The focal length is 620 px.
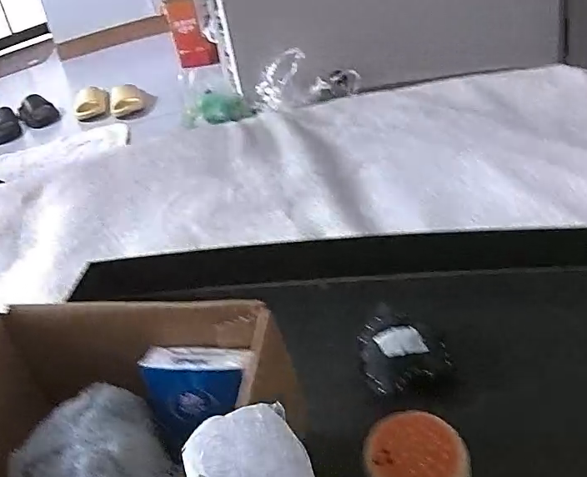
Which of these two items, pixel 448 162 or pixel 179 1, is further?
pixel 179 1

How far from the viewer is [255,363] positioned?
250mm

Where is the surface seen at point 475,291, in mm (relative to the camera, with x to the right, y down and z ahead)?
(121, 33, 401)

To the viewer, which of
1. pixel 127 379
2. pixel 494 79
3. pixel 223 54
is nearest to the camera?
pixel 127 379

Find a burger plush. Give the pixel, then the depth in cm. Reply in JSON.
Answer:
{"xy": [417, 461], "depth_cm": 27.2}

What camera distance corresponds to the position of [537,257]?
0.40m

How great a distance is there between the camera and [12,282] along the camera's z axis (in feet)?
1.70

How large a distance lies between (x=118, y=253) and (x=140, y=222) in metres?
0.04

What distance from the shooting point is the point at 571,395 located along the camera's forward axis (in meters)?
0.32

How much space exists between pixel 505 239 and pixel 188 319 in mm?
224

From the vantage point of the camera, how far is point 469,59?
1.64 m

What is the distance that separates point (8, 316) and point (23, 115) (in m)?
1.99

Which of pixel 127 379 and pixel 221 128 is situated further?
pixel 221 128

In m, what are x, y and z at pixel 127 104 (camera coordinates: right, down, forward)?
(-0.520, -0.440, 1.920)

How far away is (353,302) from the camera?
0.41 m

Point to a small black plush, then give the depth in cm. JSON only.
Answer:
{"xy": [405, 348], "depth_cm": 34.7}

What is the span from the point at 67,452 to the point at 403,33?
1523mm

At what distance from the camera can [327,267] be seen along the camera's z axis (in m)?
0.43

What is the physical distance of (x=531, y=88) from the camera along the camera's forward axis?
63.2 centimetres
